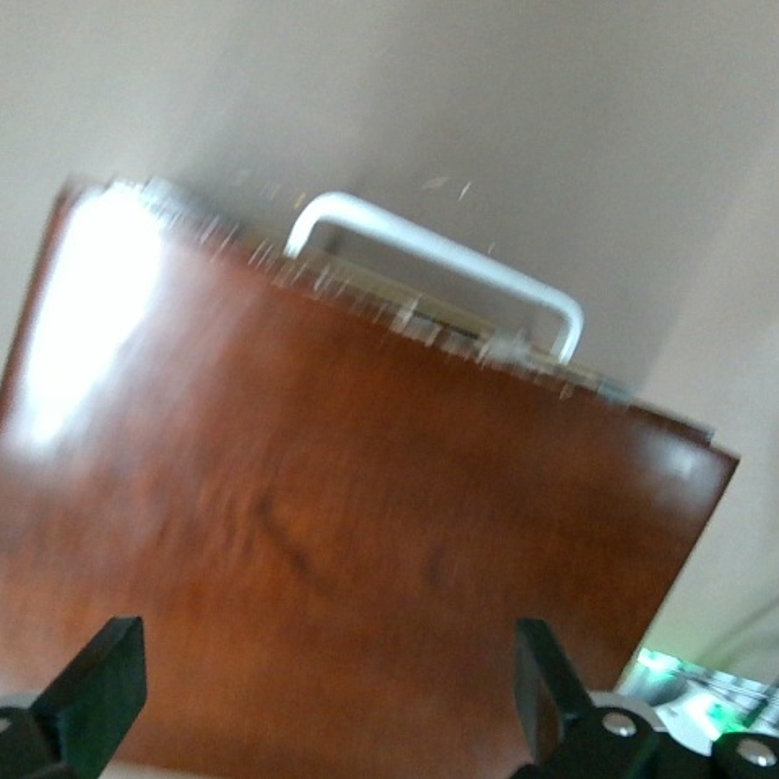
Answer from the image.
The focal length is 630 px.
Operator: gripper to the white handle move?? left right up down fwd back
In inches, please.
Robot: Approximately 2.4 inches right, 5.8 inches up and 12.8 inches forward.
